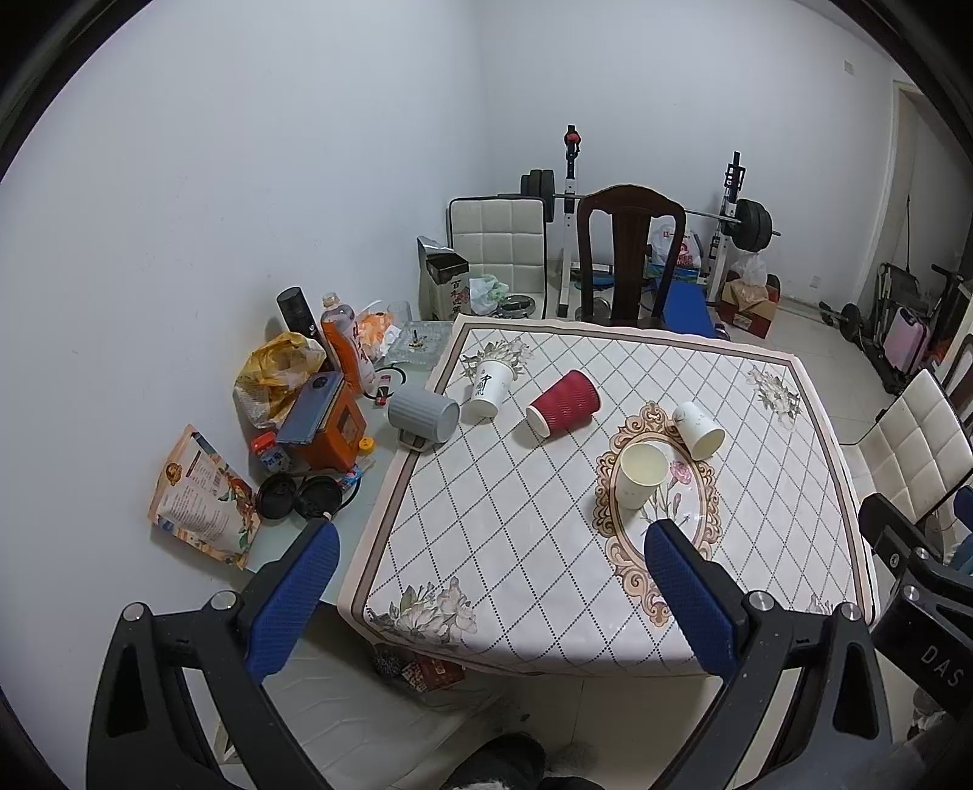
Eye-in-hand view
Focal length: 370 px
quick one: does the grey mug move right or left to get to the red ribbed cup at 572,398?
right
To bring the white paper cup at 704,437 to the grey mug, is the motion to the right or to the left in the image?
left
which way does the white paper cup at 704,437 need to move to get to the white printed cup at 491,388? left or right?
left
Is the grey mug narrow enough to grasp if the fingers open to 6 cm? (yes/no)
no
